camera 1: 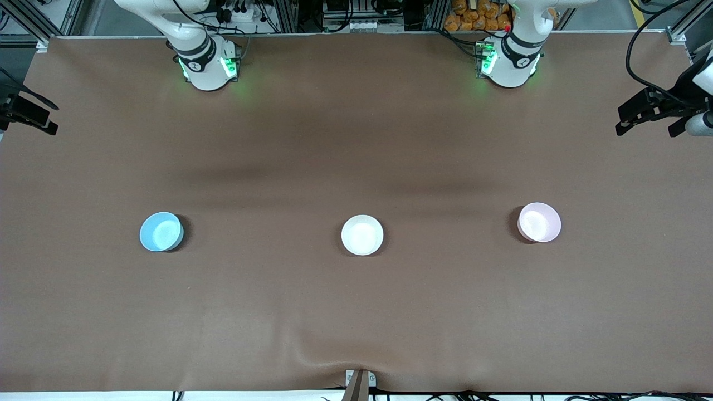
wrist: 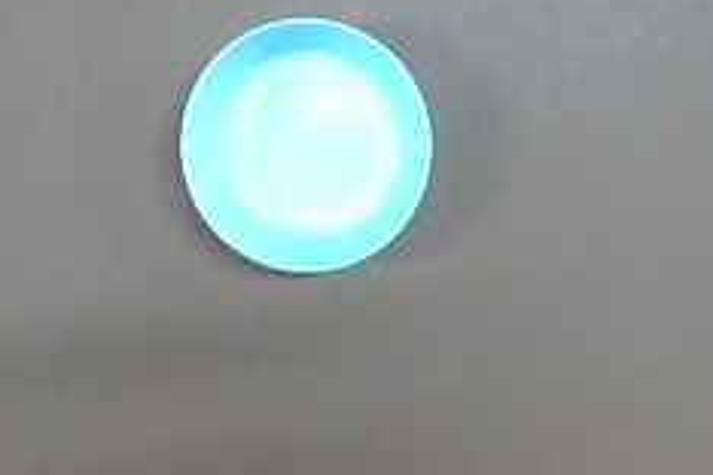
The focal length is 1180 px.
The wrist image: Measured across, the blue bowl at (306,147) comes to 12.6 cm.
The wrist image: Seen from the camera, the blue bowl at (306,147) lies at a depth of 60.0 cm.
